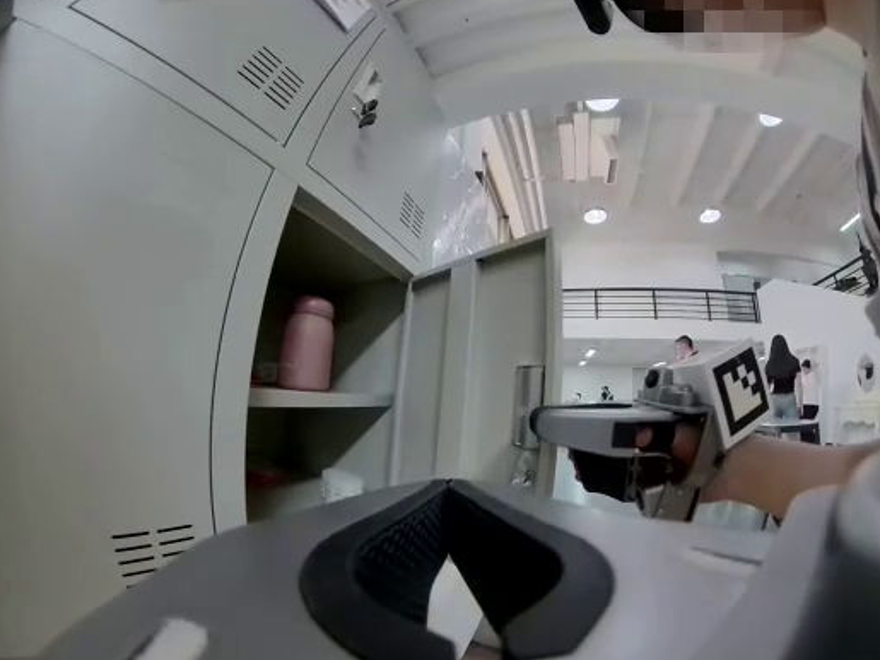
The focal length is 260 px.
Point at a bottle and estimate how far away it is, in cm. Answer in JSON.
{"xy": [308, 334], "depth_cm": 33.8}
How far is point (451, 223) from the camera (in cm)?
60.1
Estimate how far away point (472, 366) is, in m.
0.359
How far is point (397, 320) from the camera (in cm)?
46.1
